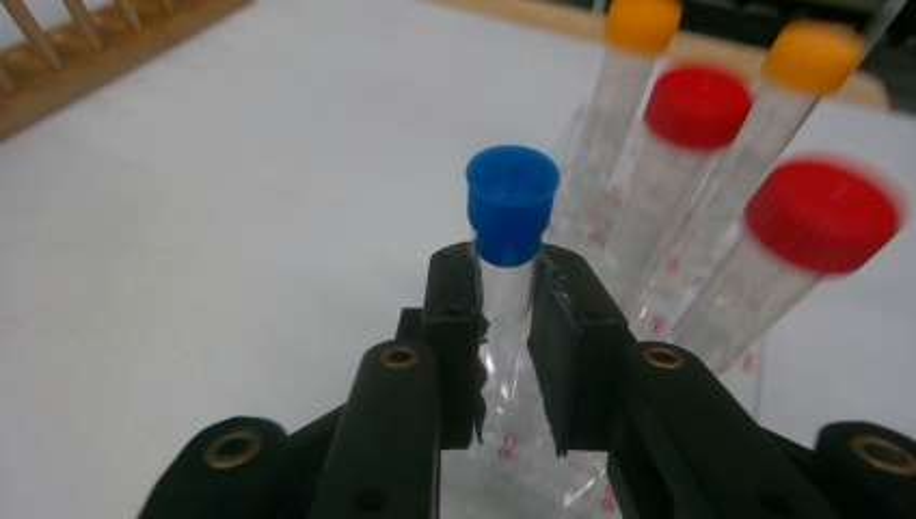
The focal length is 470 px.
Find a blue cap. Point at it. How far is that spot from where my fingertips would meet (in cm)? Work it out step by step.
Where the fingertips would meet: at (494, 295), depth: about 11.2 cm
Blue cap: at (513, 174), depth: about 6.9 cm
Forward = object depth - fingertip depth = 6.9 - 11.2 = -4.3 cm
Right of the fingertips: about -0.1 cm
Down from the fingertips: about -2.1 cm
Distance = sqrt(forward^2 + right^2 + down^2) = sqrt((-4.3)^2 + (-0.1)^2 + (-2.1)^2) = 4.8 cm
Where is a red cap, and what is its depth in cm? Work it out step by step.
Pixel: (698, 107)
Opposite edges: (655, 85), (740, 127)
Apparent size = sqrt((740 - 655)^2 + (127 - 85)^2) = 95 px
True size: about 2.0 cm
Depth = focal length * true size / apparent size = 470 * 2.0 / 95 = 9.9 cm
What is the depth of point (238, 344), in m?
0.20
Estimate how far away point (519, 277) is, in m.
0.09
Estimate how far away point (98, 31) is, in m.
0.33
